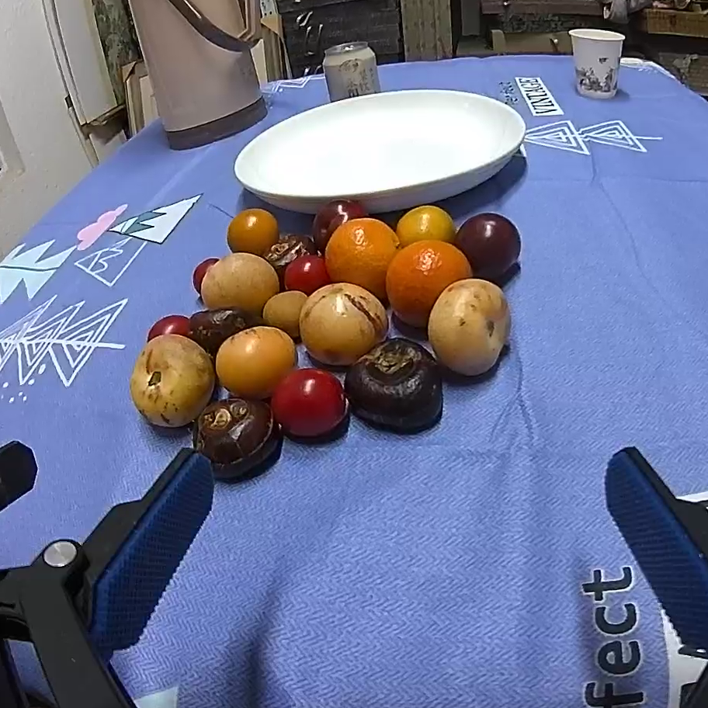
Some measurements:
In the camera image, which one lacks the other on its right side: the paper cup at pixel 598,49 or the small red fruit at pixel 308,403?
the paper cup

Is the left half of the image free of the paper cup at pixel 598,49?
yes

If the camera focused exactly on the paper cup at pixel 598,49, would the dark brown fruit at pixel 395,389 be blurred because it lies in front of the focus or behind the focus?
in front of the focus

